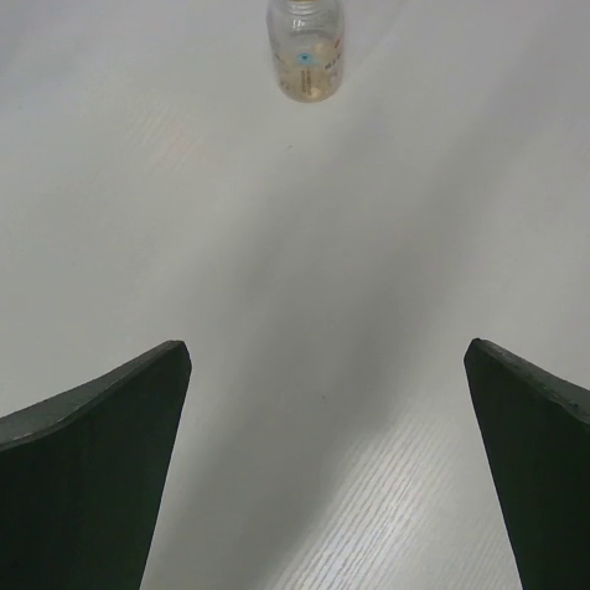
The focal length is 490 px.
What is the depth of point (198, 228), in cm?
34.5
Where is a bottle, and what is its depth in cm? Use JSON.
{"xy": [304, 22], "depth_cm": 29.2}
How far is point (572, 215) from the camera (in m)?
0.344
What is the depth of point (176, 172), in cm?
35.3
